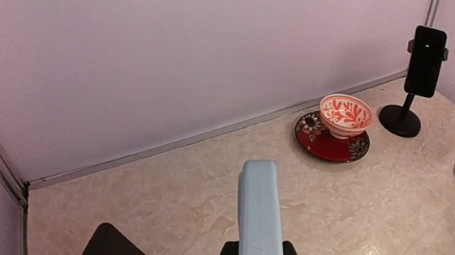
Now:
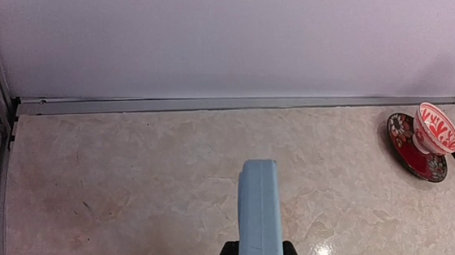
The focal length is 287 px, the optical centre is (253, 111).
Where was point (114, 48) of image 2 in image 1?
[71, 137]
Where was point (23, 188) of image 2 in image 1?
[36, 230]
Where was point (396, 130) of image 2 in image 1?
[309, 128]
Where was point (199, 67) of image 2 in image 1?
[127, 132]
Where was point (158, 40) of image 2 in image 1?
[93, 124]
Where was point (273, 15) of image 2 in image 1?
[156, 84]
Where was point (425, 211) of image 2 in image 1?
[341, 190]
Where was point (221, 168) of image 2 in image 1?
[150, 194]
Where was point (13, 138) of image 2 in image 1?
[28, 209]
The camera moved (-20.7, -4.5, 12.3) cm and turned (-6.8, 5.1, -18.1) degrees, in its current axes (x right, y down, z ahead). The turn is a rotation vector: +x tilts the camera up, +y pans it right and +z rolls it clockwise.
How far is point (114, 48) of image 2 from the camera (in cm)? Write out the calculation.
Match in image 1: (71, 137)
Lens distortion: too large to triangulate
Depth ≈ 29.7 cm
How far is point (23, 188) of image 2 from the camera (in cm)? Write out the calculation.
Match in image 1: (36, 230)
Lens distortion: too large to triangulate
Depth ≈ 21.5 cm
